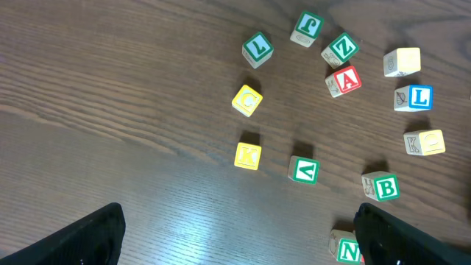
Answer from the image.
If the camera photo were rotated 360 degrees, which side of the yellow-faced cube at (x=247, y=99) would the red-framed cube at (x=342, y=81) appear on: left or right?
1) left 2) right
2
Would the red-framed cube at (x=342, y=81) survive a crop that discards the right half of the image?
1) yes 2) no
2
